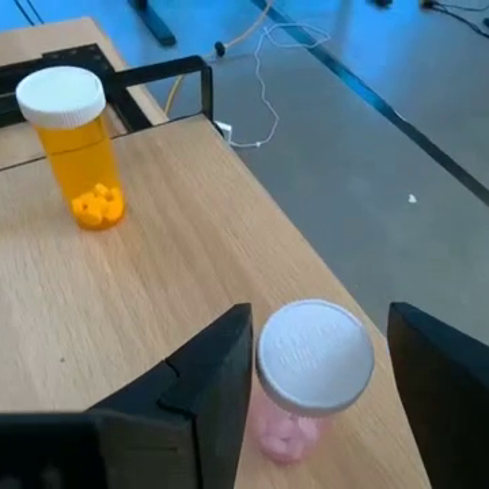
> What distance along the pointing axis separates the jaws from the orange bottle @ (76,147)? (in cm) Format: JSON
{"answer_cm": 5.8}
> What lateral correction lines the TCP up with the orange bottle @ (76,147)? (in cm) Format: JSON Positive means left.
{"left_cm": 8.3}
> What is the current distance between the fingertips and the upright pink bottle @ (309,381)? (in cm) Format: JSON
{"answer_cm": 2.0}
